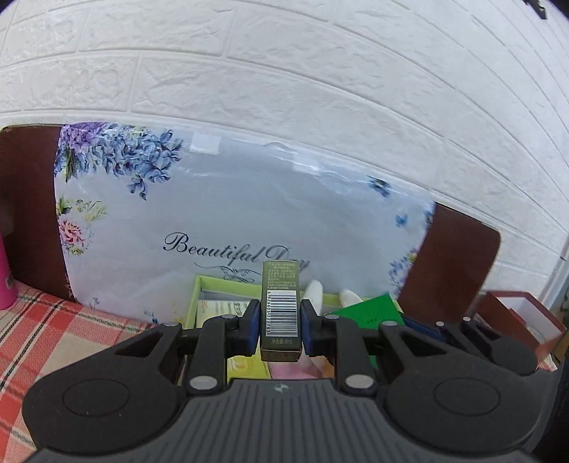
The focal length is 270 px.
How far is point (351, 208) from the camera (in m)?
0.292
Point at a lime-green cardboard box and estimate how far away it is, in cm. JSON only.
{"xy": [197, 299], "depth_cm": 28.2}
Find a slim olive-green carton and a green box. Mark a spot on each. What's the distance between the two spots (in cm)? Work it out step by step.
Slim olive-green carton: pixel (280, 310), depth ≈ 13.1 cm
Green box: pixel (370, 312), depth ≈ 19.8 cm
Gap in the image plane ≈ 7.5 cm
Depth gap = 19.8 − 13.1 = 6.7 cm
Distance = √(gap in the image plane² + depth gap²) = √(7.5² + 6.7²) = 10.1 cm
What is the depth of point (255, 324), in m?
0.116
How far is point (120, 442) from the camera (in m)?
0.034
